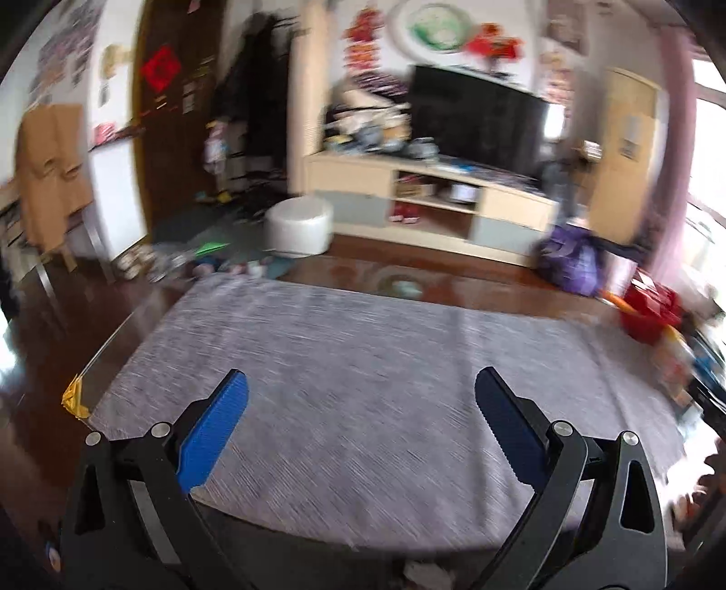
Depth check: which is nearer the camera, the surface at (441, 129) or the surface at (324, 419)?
the surface at (324, 419)
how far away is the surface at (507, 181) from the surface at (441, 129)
approx. 0.54 metres
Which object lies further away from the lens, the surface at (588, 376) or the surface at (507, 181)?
the surface at (507, 181)
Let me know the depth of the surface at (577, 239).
approx. 1.39 metres
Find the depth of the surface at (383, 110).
approx. 1.44 metres
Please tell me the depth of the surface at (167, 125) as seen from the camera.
approx. 1.41 metres
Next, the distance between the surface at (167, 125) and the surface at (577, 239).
approx. 2.97 metres
